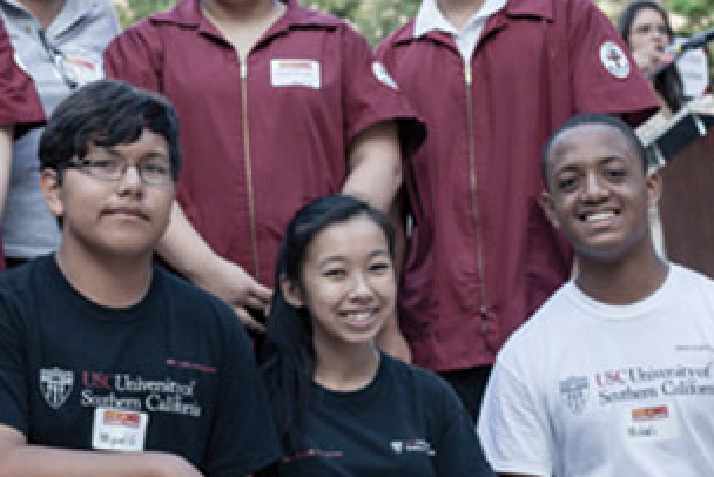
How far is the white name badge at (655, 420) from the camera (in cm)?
334.8
